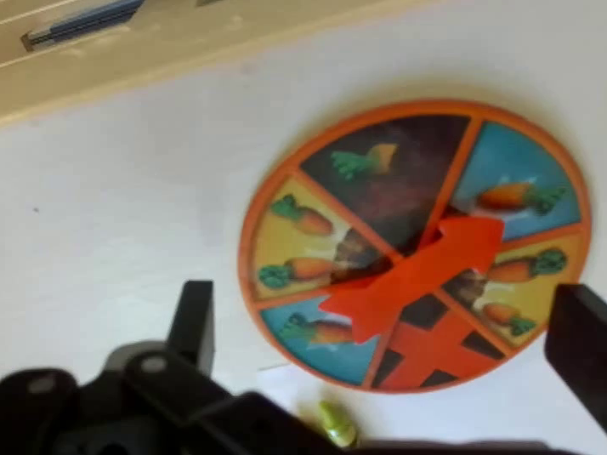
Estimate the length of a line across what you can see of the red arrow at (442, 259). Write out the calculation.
Physical size ≈ 5.0 cm
Opposite edges: (349, 319), (502, 222)
Size in pixels = √((502 − 349)² + (319 − 222)²) = 181 px
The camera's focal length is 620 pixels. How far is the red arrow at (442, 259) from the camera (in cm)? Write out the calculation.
Distance = focal length × physical size ÷ size in pixels = 620 × 5.0 ÷ 181 = 17.1 cm
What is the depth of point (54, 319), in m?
0.186
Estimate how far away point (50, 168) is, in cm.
15.8
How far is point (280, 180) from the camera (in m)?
0.159
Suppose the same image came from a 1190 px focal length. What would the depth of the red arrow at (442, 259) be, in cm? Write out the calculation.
Distance = focal length × physical size ÷ size in pixels = 1190 × 5.0 ÷ 181 = 32.9 cm
